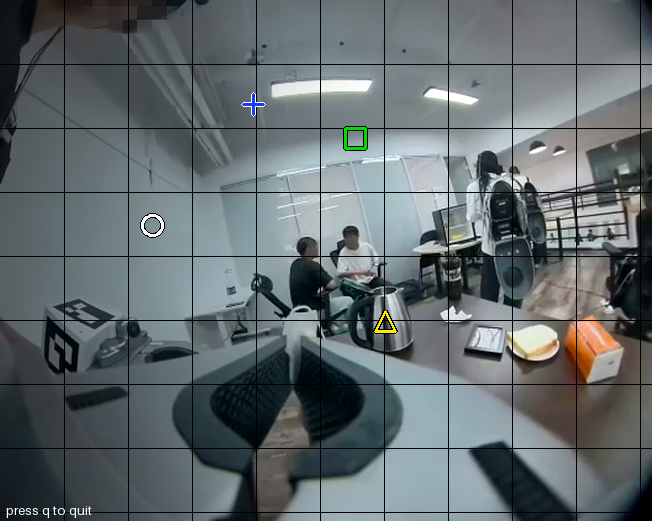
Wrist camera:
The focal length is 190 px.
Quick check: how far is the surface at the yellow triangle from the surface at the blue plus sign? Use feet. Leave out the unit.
11.1
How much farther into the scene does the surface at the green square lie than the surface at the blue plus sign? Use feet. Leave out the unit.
2.4
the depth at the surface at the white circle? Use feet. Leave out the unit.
3.8
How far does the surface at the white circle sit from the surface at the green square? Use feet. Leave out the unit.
10.8
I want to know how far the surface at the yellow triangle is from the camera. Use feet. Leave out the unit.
2.0
